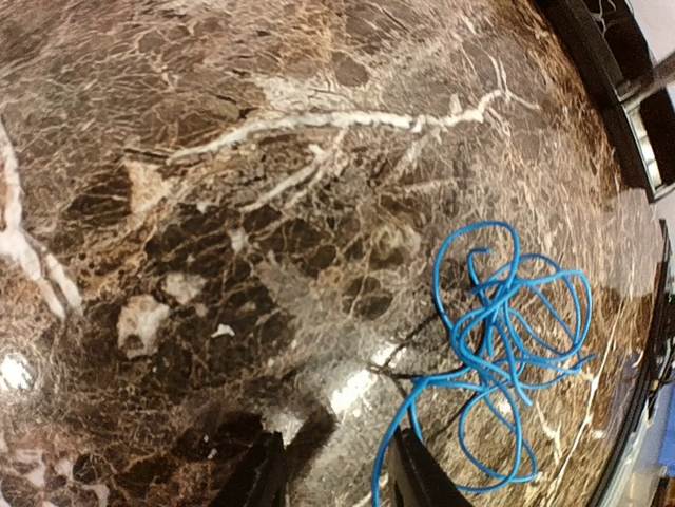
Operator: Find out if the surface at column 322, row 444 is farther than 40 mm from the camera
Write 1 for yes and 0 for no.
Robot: 1
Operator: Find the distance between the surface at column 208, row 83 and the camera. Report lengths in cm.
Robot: 9.8 cm
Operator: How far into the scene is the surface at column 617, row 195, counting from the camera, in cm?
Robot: 27.8 cm
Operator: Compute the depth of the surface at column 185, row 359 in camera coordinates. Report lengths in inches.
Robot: 3.5 in
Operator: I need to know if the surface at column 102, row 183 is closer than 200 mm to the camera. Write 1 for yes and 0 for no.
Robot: 1
